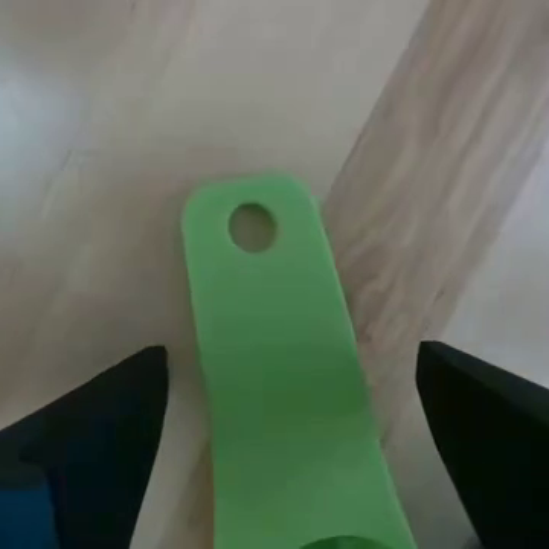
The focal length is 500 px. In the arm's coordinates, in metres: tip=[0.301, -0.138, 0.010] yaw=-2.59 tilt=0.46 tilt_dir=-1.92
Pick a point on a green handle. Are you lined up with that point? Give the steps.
Green handle: at (304, 487)
Where the gripper would land: (287, 365)
Error right in the picture ≈ 0.000 m
Error up in the picture ≈ -0.025 m
Picture right, in the arm's axes = (cos(yaw), sin(yaw)) = (cos(-2.59), sin(-2.59)) = (-0.852, -0.524)
Picture up, in the arm's axes = (-sin(yaw), cos(yaw)) = (0.524, -0.852)
Move = error right × picture right + error up × picture up = 0.000 × (-0.852, -0.524) + (-0.025) × (0.524, -0.852) = (-0.013, 0.021) m
Target = tip + move = (0.301, -0.138) + (-0.013, 0.021) = (0.288, -0.117) m
Distance to move = √((-0.013)² + 0.021²) = 0.025 m
Lined up (within 0.02 m)? 0.025 ≥ 0.02, so no
